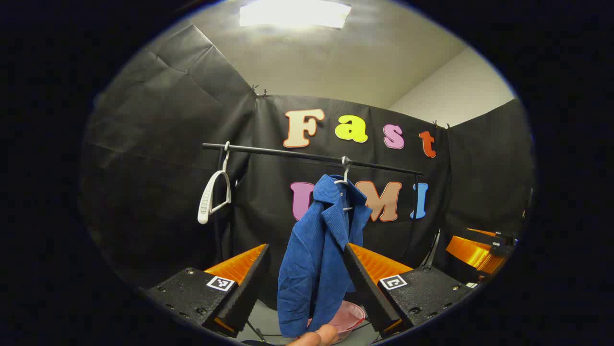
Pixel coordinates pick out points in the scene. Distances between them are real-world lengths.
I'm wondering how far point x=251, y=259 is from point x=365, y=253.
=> ~101 millimetres.
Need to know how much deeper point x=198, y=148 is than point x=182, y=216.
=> ~92 millimetres.
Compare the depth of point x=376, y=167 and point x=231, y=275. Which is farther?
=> Point x=376, y=167.
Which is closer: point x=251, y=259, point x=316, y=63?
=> Point x=251, y=259.
